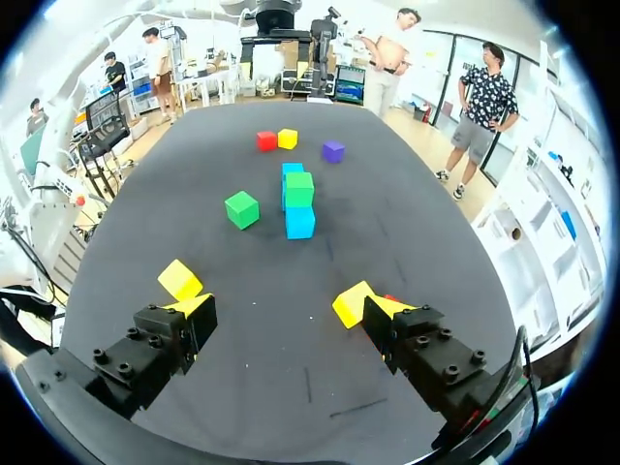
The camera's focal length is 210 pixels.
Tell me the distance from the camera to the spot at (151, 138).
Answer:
219 cm.
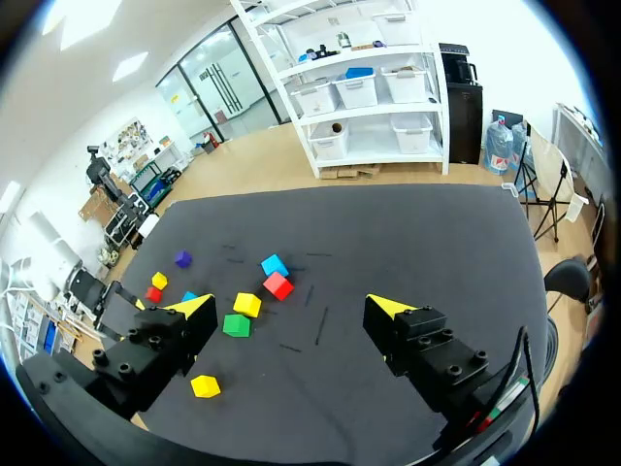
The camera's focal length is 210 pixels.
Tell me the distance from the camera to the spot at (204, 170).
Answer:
335 cm.
